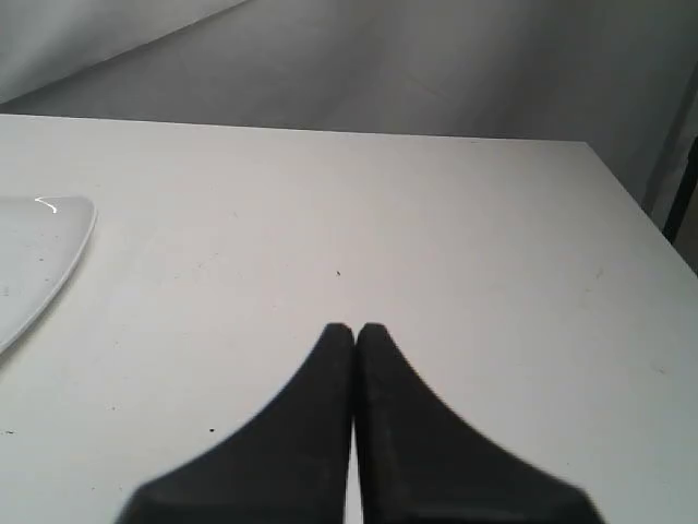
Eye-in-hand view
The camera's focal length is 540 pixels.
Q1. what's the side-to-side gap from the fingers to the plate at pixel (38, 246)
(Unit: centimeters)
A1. left by 24.1 cm

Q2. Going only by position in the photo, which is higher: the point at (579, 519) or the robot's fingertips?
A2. the robot's fingertips

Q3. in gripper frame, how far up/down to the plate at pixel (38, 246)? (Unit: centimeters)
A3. down by 8.0 cm

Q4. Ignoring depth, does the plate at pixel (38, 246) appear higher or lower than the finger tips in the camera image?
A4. higher

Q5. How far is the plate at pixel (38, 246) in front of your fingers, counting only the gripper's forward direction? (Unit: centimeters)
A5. 30.0 cm

